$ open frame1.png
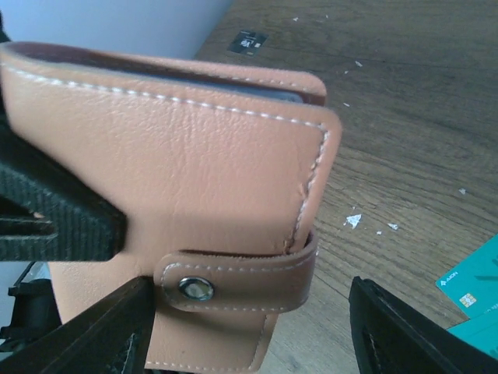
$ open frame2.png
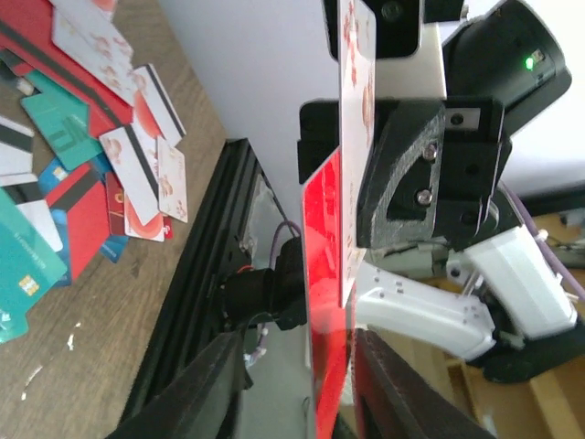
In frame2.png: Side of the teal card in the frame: left.
